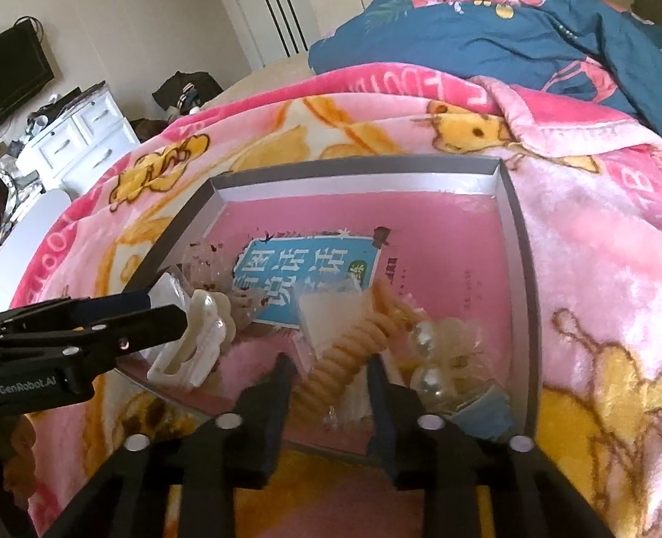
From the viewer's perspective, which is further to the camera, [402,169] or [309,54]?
[309,54]

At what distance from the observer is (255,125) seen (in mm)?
480

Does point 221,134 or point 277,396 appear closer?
point 277,396

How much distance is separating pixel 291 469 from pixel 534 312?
0.499ft

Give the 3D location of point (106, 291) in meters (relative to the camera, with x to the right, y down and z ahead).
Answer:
(-0.272, 0.022, 0.300)

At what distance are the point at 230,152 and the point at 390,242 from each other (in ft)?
1.136

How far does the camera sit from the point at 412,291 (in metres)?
0.196

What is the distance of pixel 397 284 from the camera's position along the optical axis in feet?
0.663

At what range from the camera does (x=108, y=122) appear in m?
1.105

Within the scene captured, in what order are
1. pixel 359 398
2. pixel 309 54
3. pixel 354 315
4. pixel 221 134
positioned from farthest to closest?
pixel 309 54, pixel 221 134, pixel 354 315, pixel 359 398

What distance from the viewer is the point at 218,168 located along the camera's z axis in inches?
16.61

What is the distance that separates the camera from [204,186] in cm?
31.8

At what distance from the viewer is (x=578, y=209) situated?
185mm

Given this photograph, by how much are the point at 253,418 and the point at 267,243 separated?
0.205 m

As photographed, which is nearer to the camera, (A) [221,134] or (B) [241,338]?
(B) [241,338]

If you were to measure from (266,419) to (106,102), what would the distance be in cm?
172.1

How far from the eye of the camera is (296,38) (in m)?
2.479

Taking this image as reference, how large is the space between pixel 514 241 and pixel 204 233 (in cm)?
29.4

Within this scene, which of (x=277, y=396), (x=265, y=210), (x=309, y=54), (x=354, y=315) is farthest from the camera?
(x=309, y=54)

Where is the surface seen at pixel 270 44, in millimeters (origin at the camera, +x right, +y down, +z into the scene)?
(-623, -2363, 2558)

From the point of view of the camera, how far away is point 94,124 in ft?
3.375

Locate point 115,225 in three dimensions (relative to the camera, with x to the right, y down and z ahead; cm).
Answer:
(-34.6, -7.5, 40.5)

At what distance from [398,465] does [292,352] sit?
0.434 feet
